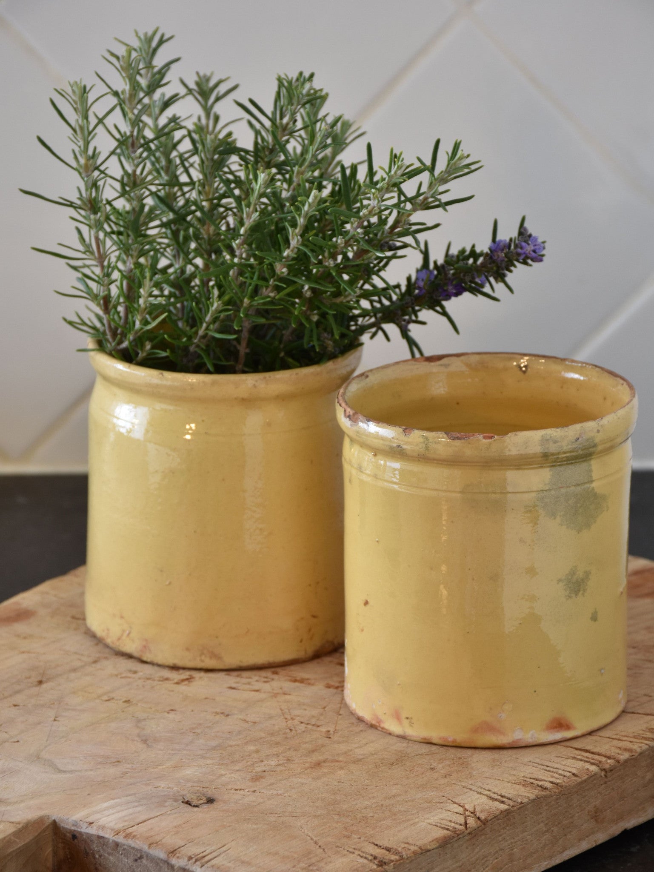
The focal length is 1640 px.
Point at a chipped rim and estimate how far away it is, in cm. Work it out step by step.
Pixel: (490, 443)
Opposite edges: (338, 420), (634, 425)
Size in the image = √((634 - 338)² + (425 - 420)²) = 296 px
Physical size ≈ 12.9 cm
Distance from the camera = focal length × physical size / size in the image = 1640 × 12.9 / 296 = 71.5 cm
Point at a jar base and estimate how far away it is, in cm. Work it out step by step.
Pixel: (482, 740)
Opposite edges: (351, 712), (610, 722)
Size in the image = √((610 - 351)² + (722 - 712)²) = 259 px
Physical size ≈ 11.8 cm
Distance from the camera = focal length × physical size / size in the image = 1640 × 11.8 / 259 = 74.7 cm
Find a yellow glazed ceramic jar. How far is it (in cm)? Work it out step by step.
Pixel: (486, 546)
Opposite edges: (483, 745), (490, 354)
Size in the image = √((490 - 483)² + (745 - 354)²) = 391 px
Physical size ≈ 17.6 cm
Distance from the camera = focal length × physical size / size in the image = 1640 × 17.6 / 391 = 73.8 cm
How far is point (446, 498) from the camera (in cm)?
71.8
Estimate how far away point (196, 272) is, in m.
0.816
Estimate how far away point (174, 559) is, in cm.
81.2
